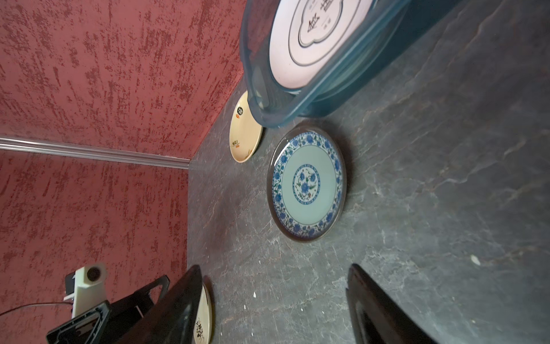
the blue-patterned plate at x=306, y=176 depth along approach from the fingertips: 18 cm
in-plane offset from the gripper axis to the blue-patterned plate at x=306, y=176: 5 cm to the right and 5 cm down
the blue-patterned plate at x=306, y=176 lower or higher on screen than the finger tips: higher
